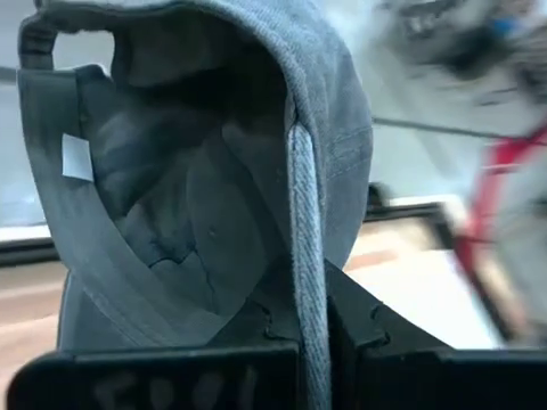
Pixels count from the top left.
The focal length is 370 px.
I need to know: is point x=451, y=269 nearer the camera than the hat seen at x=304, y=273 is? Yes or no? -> No.
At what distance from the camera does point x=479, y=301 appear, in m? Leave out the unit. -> 0.718
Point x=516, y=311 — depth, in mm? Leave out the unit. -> 770
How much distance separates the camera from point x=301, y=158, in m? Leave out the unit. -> 0.076
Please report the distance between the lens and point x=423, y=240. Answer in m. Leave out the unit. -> 0.729
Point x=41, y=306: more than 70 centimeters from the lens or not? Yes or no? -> No.
